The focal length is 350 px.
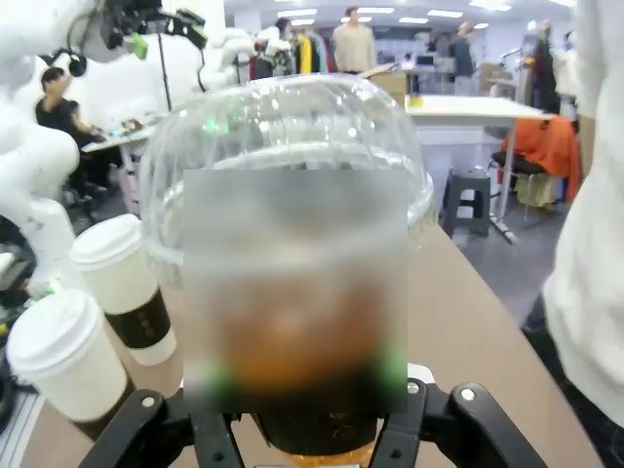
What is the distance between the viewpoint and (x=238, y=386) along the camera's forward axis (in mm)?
97

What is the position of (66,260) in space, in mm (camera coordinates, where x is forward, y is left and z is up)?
(654, 550, -38)

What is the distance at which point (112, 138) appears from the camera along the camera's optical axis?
6.672 feet

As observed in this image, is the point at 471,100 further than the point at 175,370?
Yes

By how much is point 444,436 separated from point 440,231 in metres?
0.53

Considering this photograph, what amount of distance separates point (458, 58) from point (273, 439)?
632.9 centimetres

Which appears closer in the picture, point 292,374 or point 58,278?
point 292,374

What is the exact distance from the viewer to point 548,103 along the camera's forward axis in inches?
128.10

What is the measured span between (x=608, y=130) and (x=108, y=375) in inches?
19.25

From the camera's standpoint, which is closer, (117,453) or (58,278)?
(117,453)

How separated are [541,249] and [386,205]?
7.991 ft

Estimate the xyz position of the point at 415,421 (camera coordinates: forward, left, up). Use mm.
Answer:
(85, -28, -49)

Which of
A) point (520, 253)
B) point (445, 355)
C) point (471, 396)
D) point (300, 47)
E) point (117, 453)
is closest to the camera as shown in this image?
point (117, 453)

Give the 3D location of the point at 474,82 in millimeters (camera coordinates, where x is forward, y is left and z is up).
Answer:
(5247, -2801, 2805)

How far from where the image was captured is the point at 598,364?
268 millimetres

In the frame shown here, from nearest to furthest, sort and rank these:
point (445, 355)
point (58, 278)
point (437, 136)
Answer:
point (445, 355), point (58, 278), point (437, 136)

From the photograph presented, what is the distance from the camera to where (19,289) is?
2.346ft

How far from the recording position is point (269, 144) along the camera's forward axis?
0.291 ft

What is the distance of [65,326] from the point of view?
19.2 centimetres

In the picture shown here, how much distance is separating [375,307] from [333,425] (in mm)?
47

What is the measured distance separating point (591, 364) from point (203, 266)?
1.329 ft

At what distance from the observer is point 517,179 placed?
253.1 cm

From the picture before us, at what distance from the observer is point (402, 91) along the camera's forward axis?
5.167 ft
